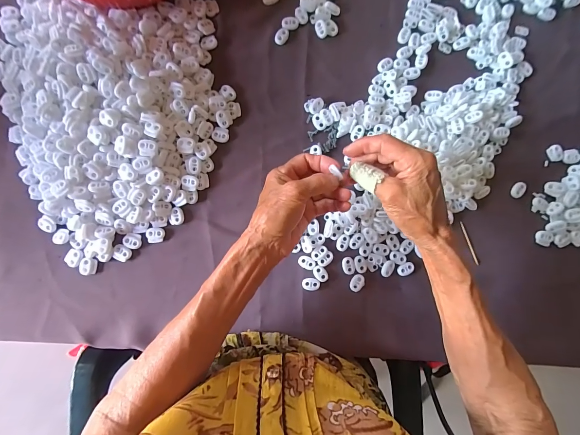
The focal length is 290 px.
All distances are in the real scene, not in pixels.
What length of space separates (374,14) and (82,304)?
53.4cm

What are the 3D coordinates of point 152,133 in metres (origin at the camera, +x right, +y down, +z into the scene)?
(-0.164, -0.100, 0.349)

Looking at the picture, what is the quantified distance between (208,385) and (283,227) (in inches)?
6.50

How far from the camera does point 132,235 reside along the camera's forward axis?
366 millimetres

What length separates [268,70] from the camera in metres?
0.393

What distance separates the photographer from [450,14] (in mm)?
395

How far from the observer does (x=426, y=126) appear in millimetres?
383

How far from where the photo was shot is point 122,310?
0.364 m

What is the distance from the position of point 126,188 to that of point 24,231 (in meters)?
0.147

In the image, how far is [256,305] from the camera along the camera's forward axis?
37.6cm

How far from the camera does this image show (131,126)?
0.342 meters

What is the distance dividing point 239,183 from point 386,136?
19.5 cm

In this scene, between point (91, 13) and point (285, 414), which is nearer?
point (285, 414)

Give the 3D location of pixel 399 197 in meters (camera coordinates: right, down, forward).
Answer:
(0.097, -0.017, 0.259)

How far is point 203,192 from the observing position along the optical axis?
1.241 feet

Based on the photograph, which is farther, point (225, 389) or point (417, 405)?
point (417, 405)

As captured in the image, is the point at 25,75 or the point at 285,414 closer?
the point at 285,414

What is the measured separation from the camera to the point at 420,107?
0.394m

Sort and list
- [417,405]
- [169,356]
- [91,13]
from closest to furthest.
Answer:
[169,356], [91,13], [417,405]

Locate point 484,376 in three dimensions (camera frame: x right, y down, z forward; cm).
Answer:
(18.8, 15.3, 28.2)

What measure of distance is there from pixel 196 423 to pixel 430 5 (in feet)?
1.809

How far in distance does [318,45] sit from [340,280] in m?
0.313

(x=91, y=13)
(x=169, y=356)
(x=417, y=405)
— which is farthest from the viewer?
(x=417, y=405)
